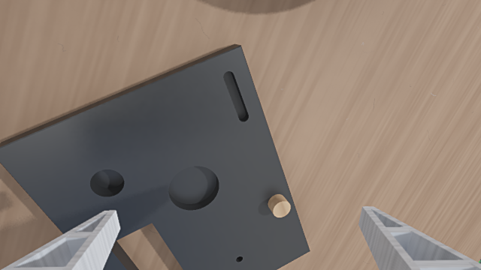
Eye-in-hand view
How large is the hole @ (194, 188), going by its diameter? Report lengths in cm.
2.9

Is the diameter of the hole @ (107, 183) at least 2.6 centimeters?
no

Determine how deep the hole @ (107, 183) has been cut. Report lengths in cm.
0.9

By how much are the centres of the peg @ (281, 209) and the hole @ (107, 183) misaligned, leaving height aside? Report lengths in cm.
10.3

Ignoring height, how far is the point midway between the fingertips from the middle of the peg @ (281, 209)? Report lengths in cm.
6.2

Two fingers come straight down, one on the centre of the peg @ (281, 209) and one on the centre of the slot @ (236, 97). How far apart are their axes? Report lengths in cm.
7.7

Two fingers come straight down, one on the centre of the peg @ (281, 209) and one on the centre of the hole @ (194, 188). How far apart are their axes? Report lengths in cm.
5.7

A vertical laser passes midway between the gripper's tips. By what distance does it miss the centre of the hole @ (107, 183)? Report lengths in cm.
5.4

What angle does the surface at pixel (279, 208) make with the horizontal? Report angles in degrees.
0

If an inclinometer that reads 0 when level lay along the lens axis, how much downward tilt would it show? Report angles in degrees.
63

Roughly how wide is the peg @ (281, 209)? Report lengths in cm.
1.2

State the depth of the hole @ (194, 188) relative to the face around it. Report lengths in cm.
0.7

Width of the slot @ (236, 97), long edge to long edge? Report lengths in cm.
0.6

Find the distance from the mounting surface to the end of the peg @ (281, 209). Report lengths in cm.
0.8

